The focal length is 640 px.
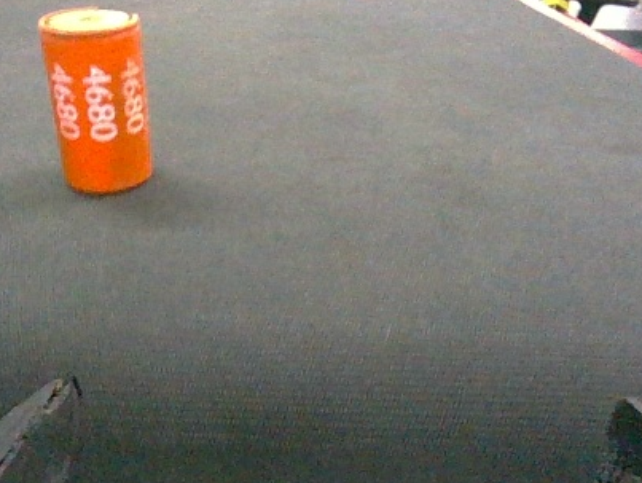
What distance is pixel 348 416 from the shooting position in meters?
0.240

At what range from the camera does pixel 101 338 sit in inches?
9.30

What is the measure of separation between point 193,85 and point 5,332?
0.313m

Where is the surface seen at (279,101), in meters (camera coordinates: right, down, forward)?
(-0.031, -0.104, 0.478)

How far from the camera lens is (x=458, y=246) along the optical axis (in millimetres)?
302

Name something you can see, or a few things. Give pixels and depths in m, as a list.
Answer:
- orange cap (96, 99): 0.297 m

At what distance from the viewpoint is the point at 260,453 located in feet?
0.774

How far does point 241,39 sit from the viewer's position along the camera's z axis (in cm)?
65.9

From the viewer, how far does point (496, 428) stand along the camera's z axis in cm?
24.5

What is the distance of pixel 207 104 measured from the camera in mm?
464

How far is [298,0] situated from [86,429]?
0.735 metres

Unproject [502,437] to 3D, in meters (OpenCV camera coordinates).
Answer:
(0.068, 0.074, 0.246)

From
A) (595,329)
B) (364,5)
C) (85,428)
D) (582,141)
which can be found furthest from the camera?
(364,5)

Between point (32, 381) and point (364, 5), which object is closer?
point (32, 381)

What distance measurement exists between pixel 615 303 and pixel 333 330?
11.9 cm

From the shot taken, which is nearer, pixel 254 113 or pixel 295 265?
pixel 295 265

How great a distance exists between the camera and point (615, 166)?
0.400 m

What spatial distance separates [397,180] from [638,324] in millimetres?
144
